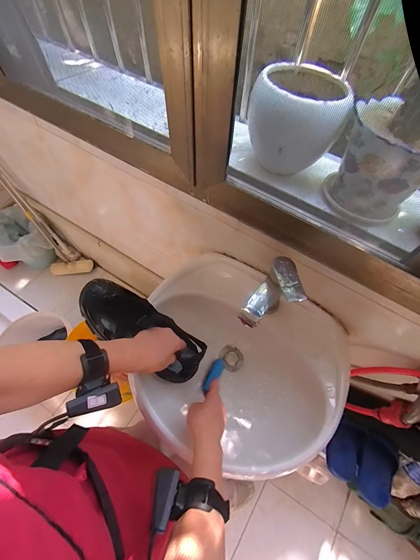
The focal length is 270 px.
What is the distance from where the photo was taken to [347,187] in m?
0.472

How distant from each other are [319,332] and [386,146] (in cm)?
36.9

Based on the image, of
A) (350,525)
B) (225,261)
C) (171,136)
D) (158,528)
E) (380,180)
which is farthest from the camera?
(350,525)

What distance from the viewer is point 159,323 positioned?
51.8 centimetres

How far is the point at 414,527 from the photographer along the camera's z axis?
865 millimetres

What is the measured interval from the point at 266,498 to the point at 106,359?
1028mm

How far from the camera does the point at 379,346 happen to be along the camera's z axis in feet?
1.995

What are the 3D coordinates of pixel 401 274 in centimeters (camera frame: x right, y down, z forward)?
(29.5, -0.8, 41.1)

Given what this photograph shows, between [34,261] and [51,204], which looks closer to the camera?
[51,204]

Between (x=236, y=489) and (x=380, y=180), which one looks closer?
(x=380, y=180)

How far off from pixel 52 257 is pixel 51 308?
264mm

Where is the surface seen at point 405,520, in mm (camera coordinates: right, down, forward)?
(647, 798, 881)

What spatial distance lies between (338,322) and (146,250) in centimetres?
64.2

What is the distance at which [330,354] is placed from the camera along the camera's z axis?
0.565 m

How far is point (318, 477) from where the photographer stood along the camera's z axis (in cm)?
92.8

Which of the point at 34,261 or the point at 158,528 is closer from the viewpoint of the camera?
the point at 158,528

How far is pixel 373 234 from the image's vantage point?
474mm

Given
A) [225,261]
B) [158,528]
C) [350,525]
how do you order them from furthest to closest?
[350,525] > [225,261] > [158,528]

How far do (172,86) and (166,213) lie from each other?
345 millimetres

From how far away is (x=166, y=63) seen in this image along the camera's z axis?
0.364 meters

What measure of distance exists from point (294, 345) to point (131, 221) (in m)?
0.601

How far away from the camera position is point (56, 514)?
0.801 feet

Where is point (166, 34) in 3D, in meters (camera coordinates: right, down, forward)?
(-0.053, -0.303, 0.333)
